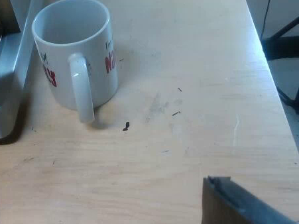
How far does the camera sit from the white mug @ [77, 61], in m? about 0.389 m
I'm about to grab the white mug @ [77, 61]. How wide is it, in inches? about 3.0 in
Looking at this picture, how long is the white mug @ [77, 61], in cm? about 12.1 cm
